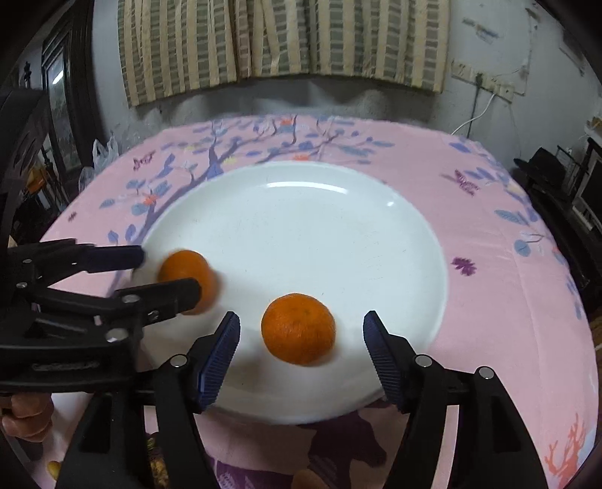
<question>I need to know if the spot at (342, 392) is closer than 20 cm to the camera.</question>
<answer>yep</answer>
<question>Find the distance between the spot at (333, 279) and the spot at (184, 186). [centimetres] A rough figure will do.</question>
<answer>24 cm</answer>
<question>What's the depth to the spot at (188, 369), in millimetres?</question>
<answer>69 mm</answer>
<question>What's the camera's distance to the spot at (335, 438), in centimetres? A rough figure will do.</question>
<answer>10 cm</answer>
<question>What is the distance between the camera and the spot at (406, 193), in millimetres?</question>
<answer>260 mm</answer>
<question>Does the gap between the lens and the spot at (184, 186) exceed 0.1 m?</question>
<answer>yep</answer>
